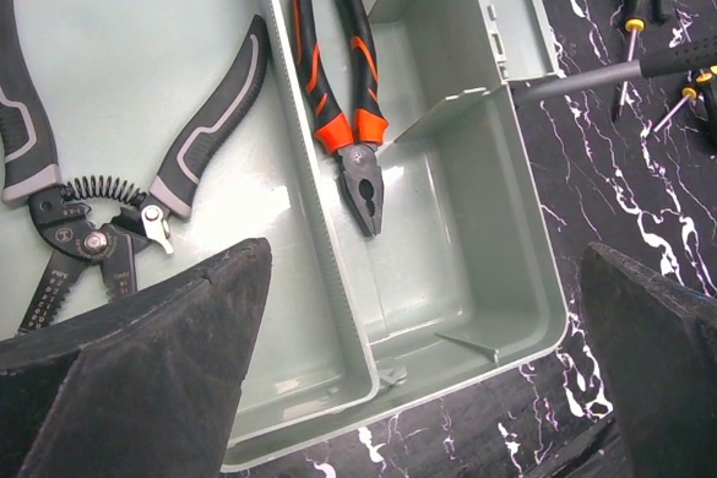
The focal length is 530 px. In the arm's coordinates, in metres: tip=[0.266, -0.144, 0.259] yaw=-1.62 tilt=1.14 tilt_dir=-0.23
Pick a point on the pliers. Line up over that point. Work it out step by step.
Pliers: at (359, 180)
Going straight down, the gripper lands at: (298, 286)
Gap right in the picture ≈ 0.035 m
Gap up in the picture ≈ 0.075 m
Picture right, in the arm's axes = (cos(yaw), sin(yaw)) = (cos(-1.62), sin(-1.62)) = (-0.049, -0.999)
Picture up, in the arm's axes = (-sin(yaw), cos(yaw)) = (0.999, -0.049)
Move = gap right × picture right + gap up × picture up = 0.035 × (-0.049, -0.999) + 0.075 × (0.999, -0.049) = (0.073, -0.039) m
Target = tip + move = (0.266, -0.144) + (0.073, -0.039) = (0.339, -0.183) m
Distance to move = √(0.073² + (-0.039)²) = 0.083 m
Lined up already (within 0.02 m)? 0.083 ≥ 0.02, so no
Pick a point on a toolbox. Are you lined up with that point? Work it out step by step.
Toolbox: at (417, 309)
Going straight down, the gripper lands at: (298, 286)
Gap right in the picture ≈ 0.087 m
Gap up in the picture ≈ -0.016 m
Picture right, in the arm's axes = (cos(yaw), sin(yaw)) = (cos(-1.62), sin(-1.62)) = (-0.049, -0.999)
Picture up, in the arm's axes = (-sin(yaw), cos(yaw)) = (0.999, -0.049)
Move = gap right × picture right + gap up × picture up = 0.087 × (-0.049, -0.999) + (-0.016) × (0.999, -0.049) = (-0.020, -0.086) m
Target = tip + move = (0.266, -0.144) + (-0.020, -0.086) = (0.246, -0.230) m
Distance to move = √((-0.020)² + (-0.086)²) = 0.088 m
Lined up (within 0.02 m)? 0.088 ≥ 0.02, so no
